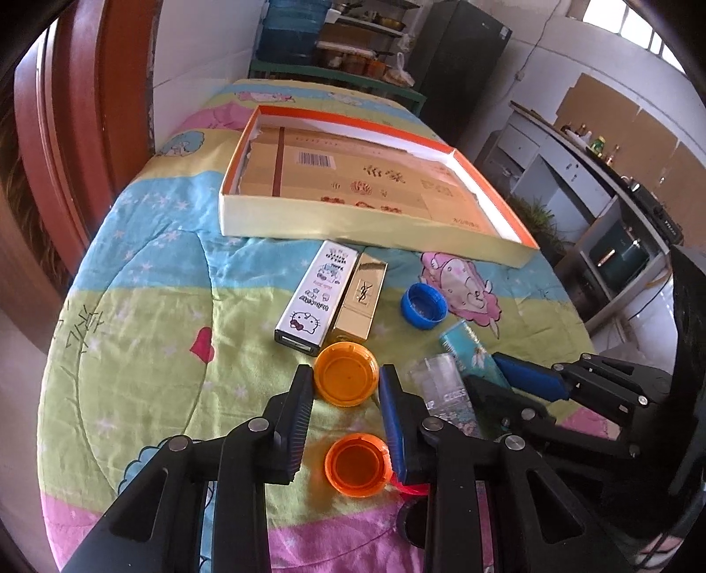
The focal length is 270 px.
Which is closer to the camera if you compare the Hello Kitty box at [316, 295] and the orange cap at [347, 375]? Format: JSON -> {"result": "orange cap"}
Estimate depth: the gold box at [360, 297]. [cm] Format: JSON -> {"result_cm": 15.2}
Would you say the blue cap at [423, 304] or the colourful quilt at [146, 308] is farther from the camera? Format: JSON -> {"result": "blue cap"}
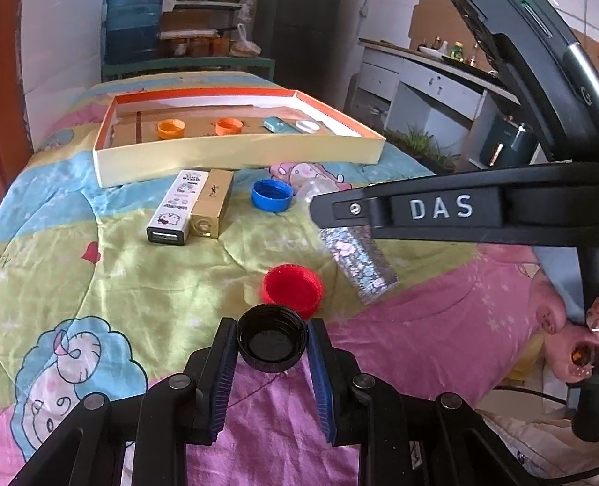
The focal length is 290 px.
Which is closer to the camera if you compare the point at [410, 115] and the red cap at [292, 288]? Format: JSON -> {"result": "red cap at [292, 288]"}
Estimate depth: the black bottle cap at [272, 345]. [cm] Format: JSON -> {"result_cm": 11.8}
Would you say the point at [317, 69] or the point at [444, 398] is farther from the camera? Format: JSON -> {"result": "point at [317, 69]"}
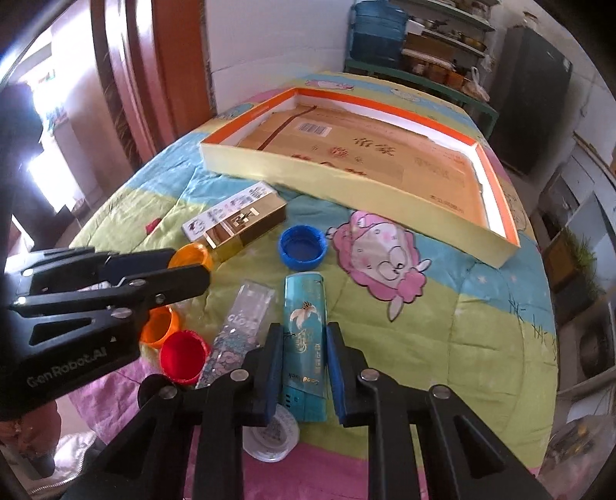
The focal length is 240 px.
Which is closer to the camera if you compare the point at [322, 374] and the point at [171, 172]? Format: JSON -> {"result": "point at [322, 374]"}
Estimate depth: the white round lid at [271, 439]. [cm] Format: JSON -> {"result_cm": 8.2}
Would you say the point at [429, 86] or the red cap at [183, 355] is farther from the camera? Format: JSON -> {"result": "point at [429, 86]"}
